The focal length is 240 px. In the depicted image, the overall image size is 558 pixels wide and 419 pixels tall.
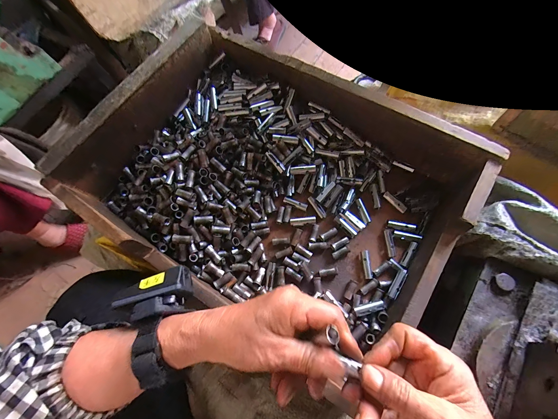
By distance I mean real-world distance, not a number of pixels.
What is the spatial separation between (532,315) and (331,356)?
0.231m

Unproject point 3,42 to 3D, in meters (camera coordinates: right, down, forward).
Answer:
(-0.558, -0.338, 0.494)

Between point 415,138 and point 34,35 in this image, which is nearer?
point 415,138

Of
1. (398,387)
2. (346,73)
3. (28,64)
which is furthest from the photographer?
(346,73)

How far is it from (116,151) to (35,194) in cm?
56.0

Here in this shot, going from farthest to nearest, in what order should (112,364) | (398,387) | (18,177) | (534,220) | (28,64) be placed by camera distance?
1. (18,177)
2. (28,64)
3. (534,220)
4. (112,364)
5. (398,387)

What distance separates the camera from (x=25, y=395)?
194 millimetres

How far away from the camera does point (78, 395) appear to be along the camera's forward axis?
207 millimetres

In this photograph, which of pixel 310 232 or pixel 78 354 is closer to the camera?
pixel 78 354

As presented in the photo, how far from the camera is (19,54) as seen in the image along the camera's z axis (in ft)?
1.728

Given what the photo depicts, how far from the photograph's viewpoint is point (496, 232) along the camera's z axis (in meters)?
0.291

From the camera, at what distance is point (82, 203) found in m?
0.286

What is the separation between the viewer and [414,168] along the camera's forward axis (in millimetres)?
358

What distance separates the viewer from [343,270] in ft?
1.088

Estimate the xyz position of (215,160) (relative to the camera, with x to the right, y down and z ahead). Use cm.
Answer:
(-8.9, -6.8, 34.0)

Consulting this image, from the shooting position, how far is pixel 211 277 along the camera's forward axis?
31.8cm

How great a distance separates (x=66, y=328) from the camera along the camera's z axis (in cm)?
24.0

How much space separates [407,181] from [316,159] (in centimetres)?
14.3

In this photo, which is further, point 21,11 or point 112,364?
point 21,11

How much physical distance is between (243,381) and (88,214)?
272 millimetres

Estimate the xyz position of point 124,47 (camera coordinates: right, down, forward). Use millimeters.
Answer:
(-459, -481, 724)

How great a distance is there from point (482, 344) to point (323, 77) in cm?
36.6

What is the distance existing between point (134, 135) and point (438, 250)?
428mm
